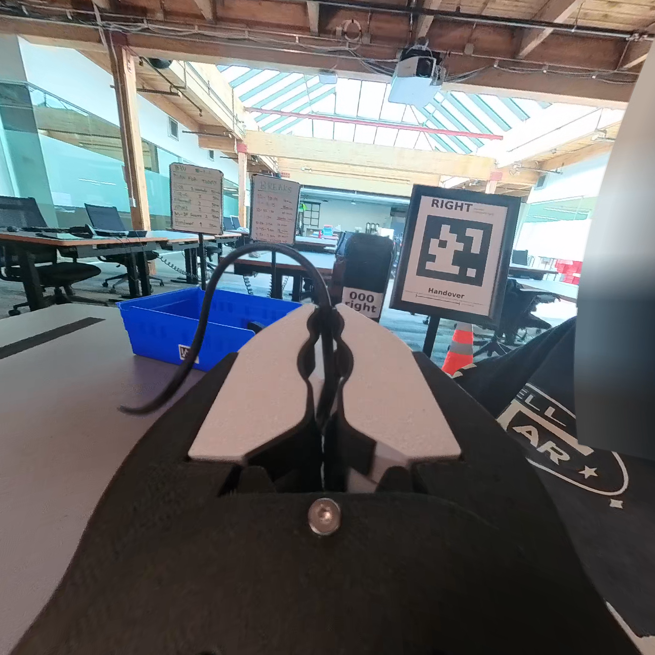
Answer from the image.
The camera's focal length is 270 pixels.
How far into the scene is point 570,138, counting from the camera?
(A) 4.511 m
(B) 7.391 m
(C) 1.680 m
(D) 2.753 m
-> A
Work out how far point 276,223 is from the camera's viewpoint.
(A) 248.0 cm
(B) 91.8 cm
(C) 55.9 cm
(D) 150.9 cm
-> D
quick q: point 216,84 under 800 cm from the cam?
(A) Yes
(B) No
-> A
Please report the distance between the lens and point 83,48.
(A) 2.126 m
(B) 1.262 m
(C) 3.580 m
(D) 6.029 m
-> C
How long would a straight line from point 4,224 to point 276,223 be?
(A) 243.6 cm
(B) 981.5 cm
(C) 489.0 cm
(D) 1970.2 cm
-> A
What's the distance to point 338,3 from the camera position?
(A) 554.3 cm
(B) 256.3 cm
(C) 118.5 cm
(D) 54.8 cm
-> B
